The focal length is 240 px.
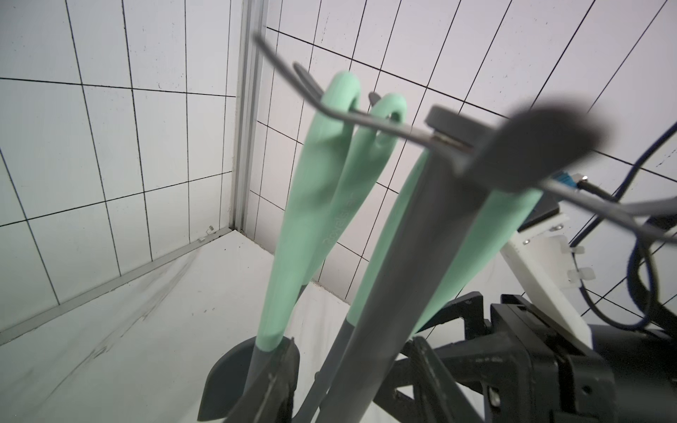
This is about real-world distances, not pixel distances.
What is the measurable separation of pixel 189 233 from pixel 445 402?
2.071 feet

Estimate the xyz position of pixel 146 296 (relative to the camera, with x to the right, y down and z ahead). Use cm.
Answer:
(-34.1, 13.1, 39.5)

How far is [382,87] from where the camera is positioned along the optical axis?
395mm

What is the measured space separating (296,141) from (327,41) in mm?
179

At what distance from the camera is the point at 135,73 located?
344mm

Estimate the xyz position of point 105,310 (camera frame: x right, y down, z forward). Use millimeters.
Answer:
(-372, 138, 360)

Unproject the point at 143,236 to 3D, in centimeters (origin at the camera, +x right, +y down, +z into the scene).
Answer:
(-40.1, 4.4, 45.8)

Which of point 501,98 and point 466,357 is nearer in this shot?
point 466,357

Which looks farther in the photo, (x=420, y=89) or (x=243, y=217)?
(x=243, y=217)

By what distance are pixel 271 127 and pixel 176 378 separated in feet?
1.424

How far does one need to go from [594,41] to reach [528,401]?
1.265 ft

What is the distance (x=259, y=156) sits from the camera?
552mm

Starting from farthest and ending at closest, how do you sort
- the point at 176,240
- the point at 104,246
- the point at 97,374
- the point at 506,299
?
the point at 176,240, the point at 104,246, the point at 97,374, the point at 506,299

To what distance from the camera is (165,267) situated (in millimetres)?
447

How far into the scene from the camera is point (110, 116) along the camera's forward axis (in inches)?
13.36

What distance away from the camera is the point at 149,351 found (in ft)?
1.107

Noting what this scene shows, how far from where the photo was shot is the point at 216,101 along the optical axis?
475mm

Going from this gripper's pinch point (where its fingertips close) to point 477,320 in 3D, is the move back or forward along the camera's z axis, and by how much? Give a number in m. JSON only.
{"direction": "forward", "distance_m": 0.084}

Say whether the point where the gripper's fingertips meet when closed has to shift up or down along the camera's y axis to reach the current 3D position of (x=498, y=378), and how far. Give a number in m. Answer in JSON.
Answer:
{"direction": "down", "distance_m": 0.022}

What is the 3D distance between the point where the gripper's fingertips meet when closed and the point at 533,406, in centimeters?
8.5

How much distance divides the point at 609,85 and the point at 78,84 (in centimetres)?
65.7

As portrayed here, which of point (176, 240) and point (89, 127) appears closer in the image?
point (89, 127)

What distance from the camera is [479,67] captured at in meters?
0.334

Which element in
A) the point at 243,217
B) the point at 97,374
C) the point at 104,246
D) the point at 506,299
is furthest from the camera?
the point at 243,217

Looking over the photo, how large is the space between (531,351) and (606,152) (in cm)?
34.7

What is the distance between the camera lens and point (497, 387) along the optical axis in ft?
0.364

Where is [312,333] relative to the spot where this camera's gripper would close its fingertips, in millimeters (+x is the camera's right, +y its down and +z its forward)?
(-69, 158, 342)
